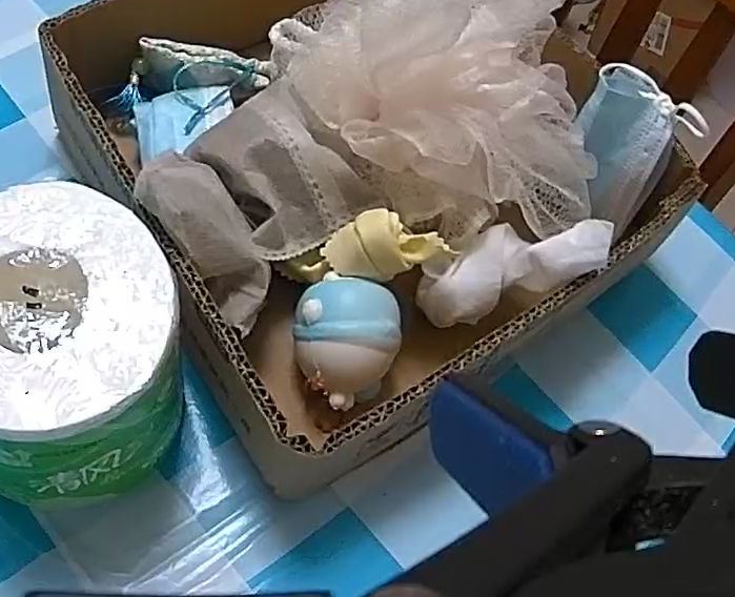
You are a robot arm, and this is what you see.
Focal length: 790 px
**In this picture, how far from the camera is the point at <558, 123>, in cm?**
Estimated at 34.6 centimetres.

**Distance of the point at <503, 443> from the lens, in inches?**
4.7 inches from the camera.

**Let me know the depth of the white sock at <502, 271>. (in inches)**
I'd say 13.7 inches.

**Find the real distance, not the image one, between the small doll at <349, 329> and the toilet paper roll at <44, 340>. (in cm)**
12.4 centimetres or so.

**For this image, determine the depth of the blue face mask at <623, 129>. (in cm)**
The depth is 37.6 centimetres.

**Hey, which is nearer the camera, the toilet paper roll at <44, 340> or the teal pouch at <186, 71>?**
It's the toilet paper roll.

